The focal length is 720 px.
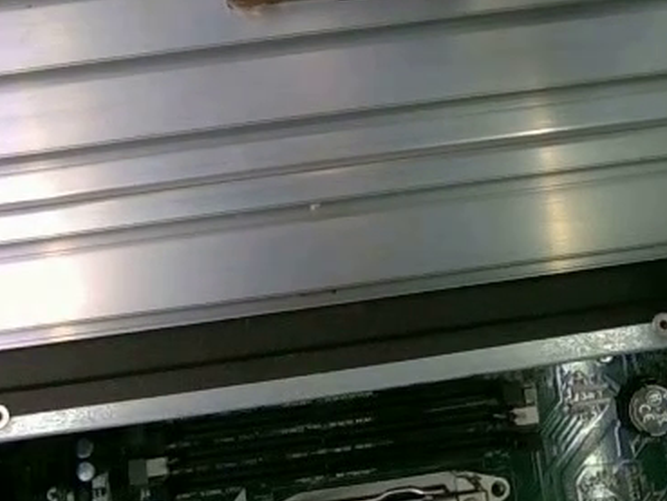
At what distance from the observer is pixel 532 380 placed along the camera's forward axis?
11.50 inches

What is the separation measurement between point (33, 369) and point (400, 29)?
9.83 inches

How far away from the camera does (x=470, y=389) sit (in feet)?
0.950

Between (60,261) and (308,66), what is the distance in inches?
5.72

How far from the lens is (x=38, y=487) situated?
0.286m

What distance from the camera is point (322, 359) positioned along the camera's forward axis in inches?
5.75

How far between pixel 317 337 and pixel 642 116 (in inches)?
9.89

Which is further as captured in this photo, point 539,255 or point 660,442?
point 539,255

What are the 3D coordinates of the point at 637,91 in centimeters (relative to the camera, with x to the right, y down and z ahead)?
(14.2, -7.5, 33.5)

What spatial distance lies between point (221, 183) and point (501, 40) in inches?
5.82

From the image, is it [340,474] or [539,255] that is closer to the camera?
[340,474]

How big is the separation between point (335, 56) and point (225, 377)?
225mm

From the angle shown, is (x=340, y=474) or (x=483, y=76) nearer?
(x=340, y=474)

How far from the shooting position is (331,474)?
0.937 ft

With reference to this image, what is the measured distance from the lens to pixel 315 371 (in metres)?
0.146

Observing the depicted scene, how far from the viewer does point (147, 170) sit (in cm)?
33.1

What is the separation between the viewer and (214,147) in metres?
0.332

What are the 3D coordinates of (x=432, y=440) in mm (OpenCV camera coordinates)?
(40, 76, 287)

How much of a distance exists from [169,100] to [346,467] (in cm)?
18.4

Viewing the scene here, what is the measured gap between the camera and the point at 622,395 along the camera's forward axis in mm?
291

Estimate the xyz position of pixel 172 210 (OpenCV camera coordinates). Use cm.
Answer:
(-7.4, -1.8, 32.9)
